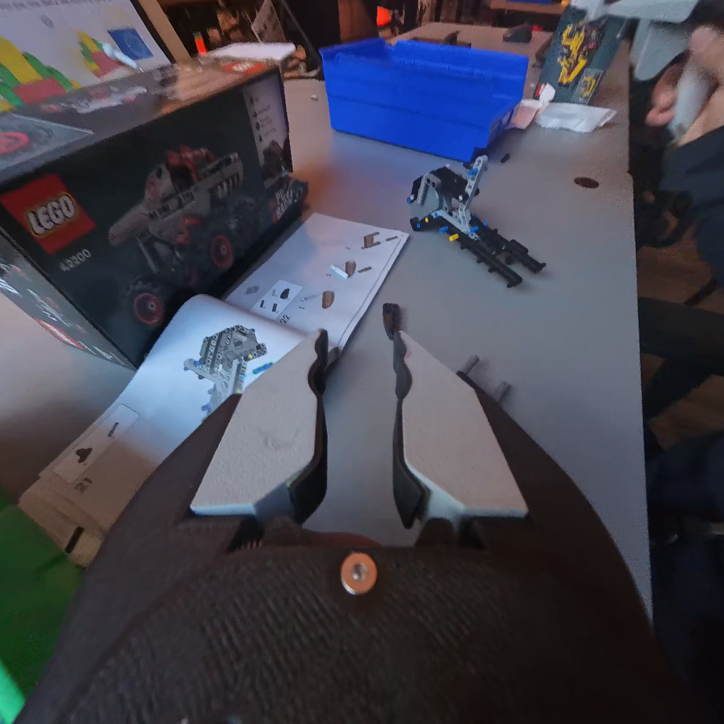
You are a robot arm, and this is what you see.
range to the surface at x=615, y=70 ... 84.5cm
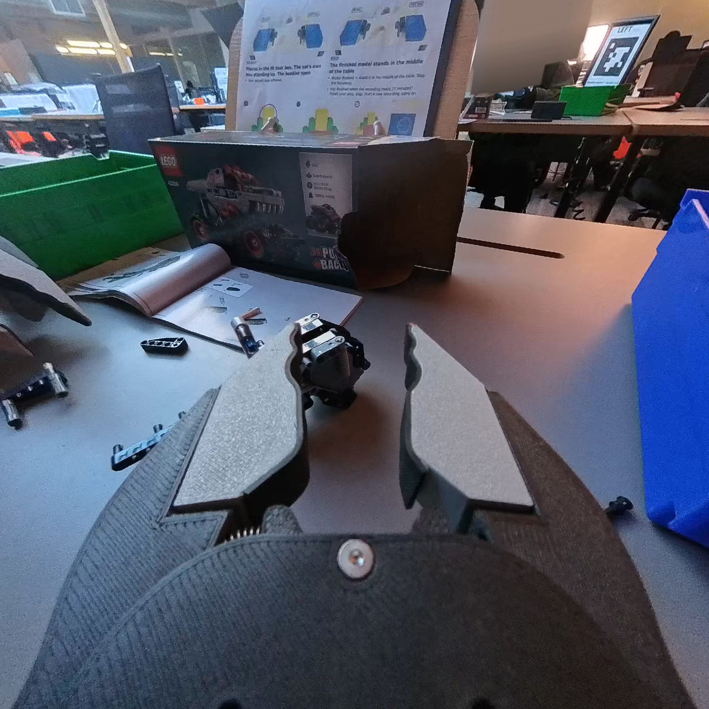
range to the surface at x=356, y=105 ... 37.9cm
